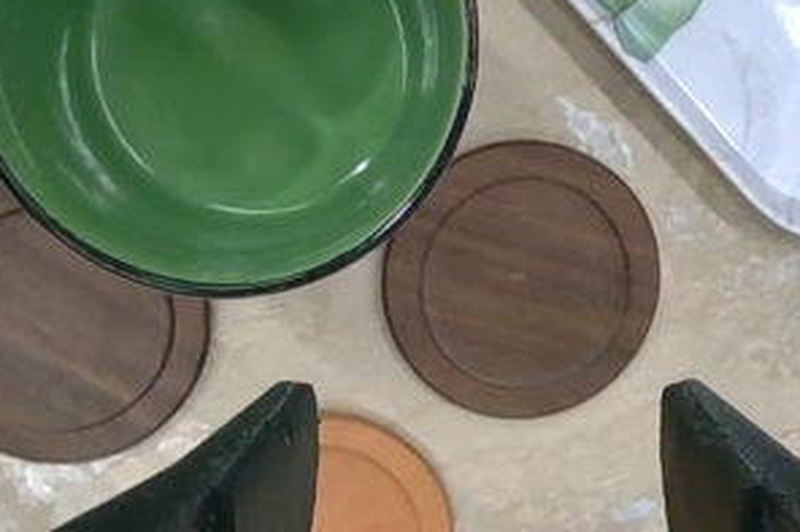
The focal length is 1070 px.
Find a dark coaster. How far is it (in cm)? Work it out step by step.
Pixel: (522, 274)
Edges: (441, 390), (611, 173)
Span in pixels = sqrt((611 - 441)^2 + (390 - 173)^2) = 276 px
Physical span ≈ 8.8 cm
Distance = focal length * physical span / span in pixels = 1070 * 8.8 / 276 = 34.1 cm
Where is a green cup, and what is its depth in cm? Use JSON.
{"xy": [212, 55], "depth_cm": 30.5}
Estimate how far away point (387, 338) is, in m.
0.342
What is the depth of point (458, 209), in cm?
33.2
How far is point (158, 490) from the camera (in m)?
0.104
